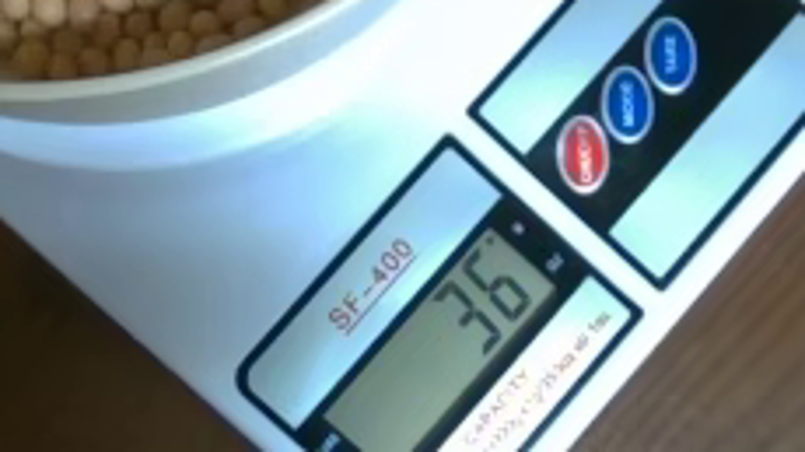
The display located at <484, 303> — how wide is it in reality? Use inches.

0.7 inches

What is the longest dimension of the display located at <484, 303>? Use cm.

5.3 centimetres

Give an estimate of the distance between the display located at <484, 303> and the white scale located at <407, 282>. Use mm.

17 millimetres

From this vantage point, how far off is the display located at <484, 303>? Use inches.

9.4 inches

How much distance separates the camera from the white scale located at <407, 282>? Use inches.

9.3 inches

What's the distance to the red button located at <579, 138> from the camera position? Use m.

0.242 metres

